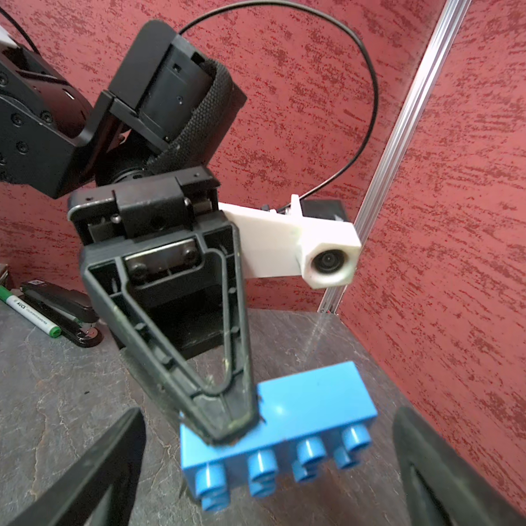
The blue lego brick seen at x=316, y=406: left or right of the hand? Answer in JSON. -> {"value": "right"}
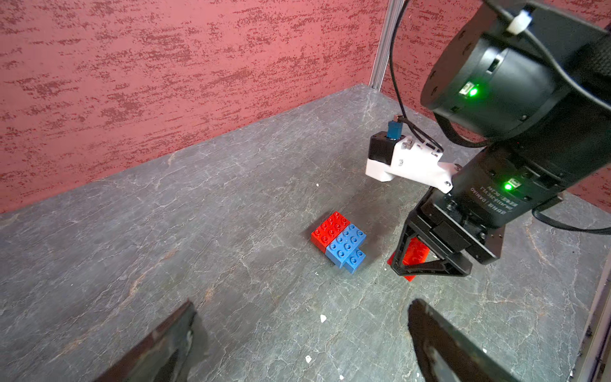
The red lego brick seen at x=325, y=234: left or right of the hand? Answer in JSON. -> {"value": "right"}
